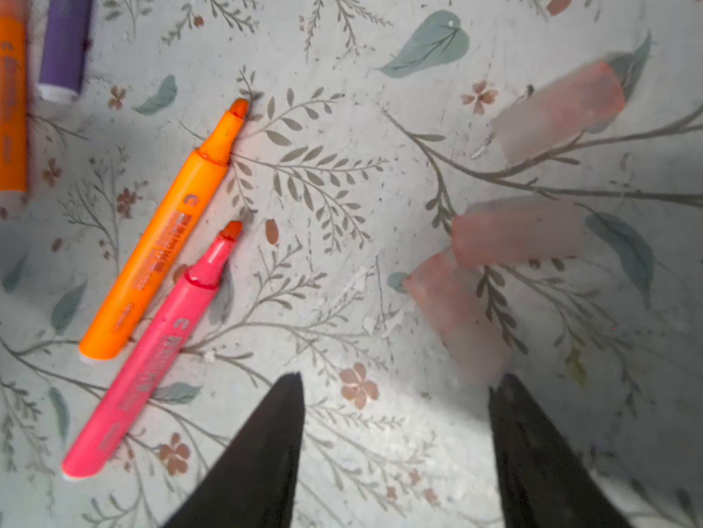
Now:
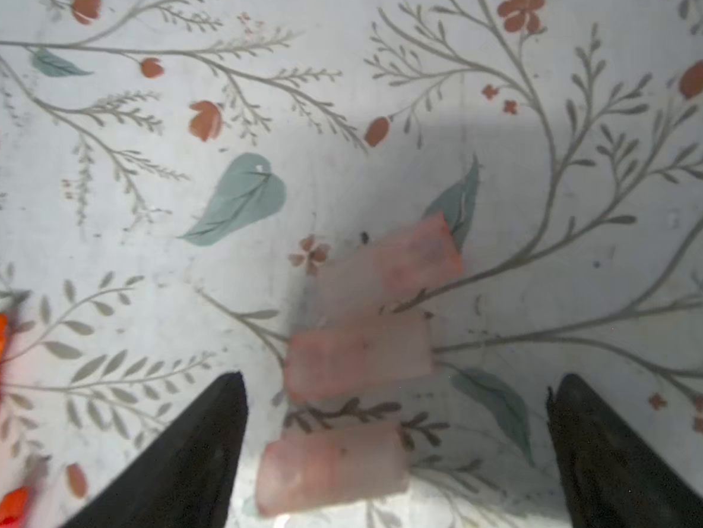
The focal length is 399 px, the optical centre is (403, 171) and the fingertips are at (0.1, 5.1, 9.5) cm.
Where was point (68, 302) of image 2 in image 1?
[288, 105]
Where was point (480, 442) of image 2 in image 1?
[602, 276]
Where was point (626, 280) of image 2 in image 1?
out of view
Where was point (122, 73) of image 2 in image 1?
out of view
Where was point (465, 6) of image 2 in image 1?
out of view
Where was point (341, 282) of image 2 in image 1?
[502, 123]
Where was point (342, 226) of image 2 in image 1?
[512, 78]
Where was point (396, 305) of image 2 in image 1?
[546, 149]
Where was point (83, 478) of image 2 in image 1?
[276, 231]
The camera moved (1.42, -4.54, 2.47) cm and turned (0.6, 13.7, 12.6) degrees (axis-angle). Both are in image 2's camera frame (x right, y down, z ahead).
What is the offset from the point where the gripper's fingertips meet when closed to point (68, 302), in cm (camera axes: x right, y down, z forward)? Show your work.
Same point in image 1: (288, 105)
Lens distortion: small, but non-square pixels can throw off triangulation
Depth ~ 12.0 cm
Right of the camera ~ -10.1 cm
Down from the camera ~ 3.7 cm
From the fingertips = (right, down, depth) - fingertips = (-10.1, 3.7, 12.0) - (0.1, 5.1, 9.5) = (-10.2, -1.4, 2.5) cm
Between the fingers? no
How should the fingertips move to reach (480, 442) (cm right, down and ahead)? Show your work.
Same point in image 1: (602, 276)
Lens distortion: small
Corrected for the turn = (602, 276) rotated by (-0.6, -13.7, -12.6) degrees = (511, 239)
Disparity in y = 239 - 442 = -203 px
Pixels from centre = 239 - 171 = 68 px
Depth = (focal length * move down - pixels from centre * move ahead) / disparity = (399 * (-4.54) - 68 * 2.47) / (-203) = (-1811.46 - 167.96) / (-203) = -1979.42 / (-203) = 9.8 cm
Right of the camera ~ 1.9 cm
Down from the camera ~ 6.2 cm
From the fingertips = (right, down, depth) - fingertips = (1.9, 6.2, 9.8) - (0.1, 5.1, 9.5) = (1.8, 1.1, 0.3) cm
Between the fingers? maybe
